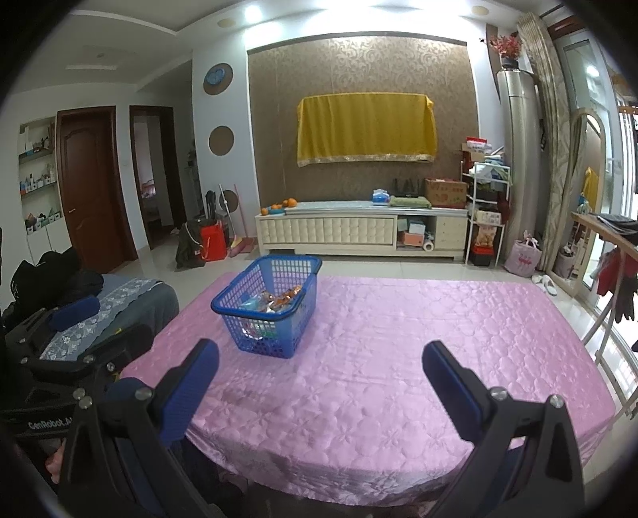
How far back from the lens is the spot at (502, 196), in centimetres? Depth: 137 centimetres.
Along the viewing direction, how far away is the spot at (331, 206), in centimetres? That's 181 centimetres.
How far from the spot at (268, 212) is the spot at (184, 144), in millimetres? Just about 2164 millimetres.
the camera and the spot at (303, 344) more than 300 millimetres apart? yes
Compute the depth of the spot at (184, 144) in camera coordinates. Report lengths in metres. Somewhere near 2.71 metres.
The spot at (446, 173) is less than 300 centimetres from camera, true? yes
